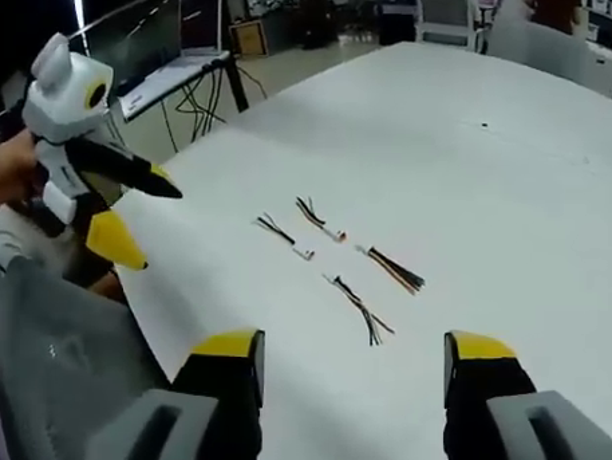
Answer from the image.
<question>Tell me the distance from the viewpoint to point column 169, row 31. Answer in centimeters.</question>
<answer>349.9 cm</answer>
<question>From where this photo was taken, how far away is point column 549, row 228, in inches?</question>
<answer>9.5 in</answer>
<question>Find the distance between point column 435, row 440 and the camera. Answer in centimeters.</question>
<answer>15.4 cm</answer>
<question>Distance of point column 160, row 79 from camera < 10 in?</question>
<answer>no</answer>
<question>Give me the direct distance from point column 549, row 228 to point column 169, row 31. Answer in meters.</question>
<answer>5.369 m</answer>
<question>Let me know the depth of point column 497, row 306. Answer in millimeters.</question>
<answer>211 mm</answer>
